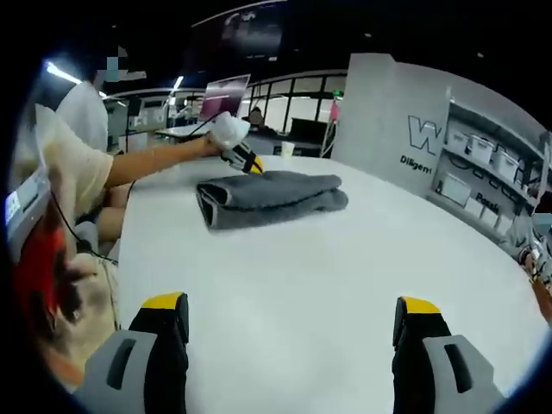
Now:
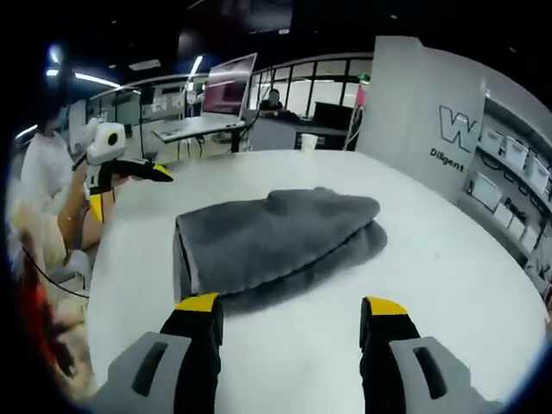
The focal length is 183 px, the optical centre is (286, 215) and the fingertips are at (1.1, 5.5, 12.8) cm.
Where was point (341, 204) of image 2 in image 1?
[312, 178]
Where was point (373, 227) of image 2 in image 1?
[336, 192]
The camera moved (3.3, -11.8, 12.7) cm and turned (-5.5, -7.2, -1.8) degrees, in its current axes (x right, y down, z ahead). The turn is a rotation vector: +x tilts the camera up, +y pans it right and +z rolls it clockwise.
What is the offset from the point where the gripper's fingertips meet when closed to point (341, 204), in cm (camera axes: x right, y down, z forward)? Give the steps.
Match in image 1: (312, 178)
Lens distortion: small
Without the rotation = (312, 178) rotated by (5.5, 7.2, 1.8) degrees = (339, 159)
Shift in y = 159 - 204 = -45 px
Pixels from centre = 159 - 215 = -56 px
Depth = (focal length * move down - pixels from centre * move ahead) / shift = (183 * (-11.8) - (-56) * 12.7) / (-45) = (-2159.4 - (-711.2)) / (-45) = -1448.2 / (-45) = 32.2 cm
Right of the camera ≈ 10.0 cm
Down from the camera ≈ -1.9 cm
Offset = (right, down, depth) - fingertips = (10.0, -1.9, 32.2) - (1.1, 5.5, 12.8) = (8.9, -7.4, 19.4) cm
Between the fingers? no
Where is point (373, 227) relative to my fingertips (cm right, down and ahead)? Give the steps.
Match in image 1: (336, 192)
Lens distortion: small
Without the rotation = (336, 192) rotated by (5.5, 7.2, 1.8) degrees = (364, 174)
Shift in y = 174 - 227 = -53 px
Pixels from centre = 174 - 215 = -41 px
Depth = (focal length * move down - pixels from centre * move ahead) / shift = (183 * (-11.8) - (-41) * 12.7) / (-53) = (-2159.4 - (-520.7)) / (-53) = -1638.7 / (-53) = 30.9 cm
Right of the camera ≈ 16.0 cm
Down from the camera ≈ 2.2 cm
Offset = (right, down, depth) - fingertips = (16.0, 2.2, 30.9) - (1.1, 5.5, 12.8) = (14.9, -3.3, 18.1) cm
Between the fingers? no
